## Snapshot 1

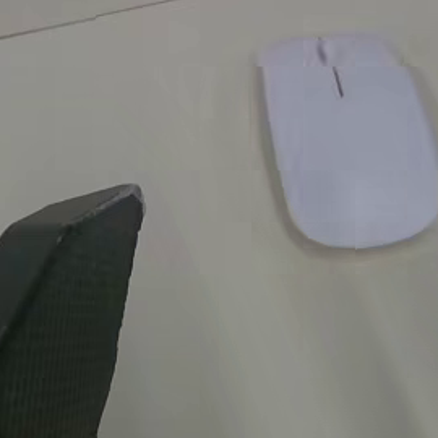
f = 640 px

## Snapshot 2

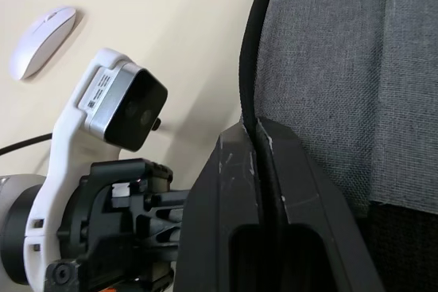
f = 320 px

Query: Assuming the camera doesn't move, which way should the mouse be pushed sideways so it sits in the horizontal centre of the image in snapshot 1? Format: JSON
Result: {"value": "left"}
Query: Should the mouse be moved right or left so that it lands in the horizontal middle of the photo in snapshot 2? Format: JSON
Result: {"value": "right"}
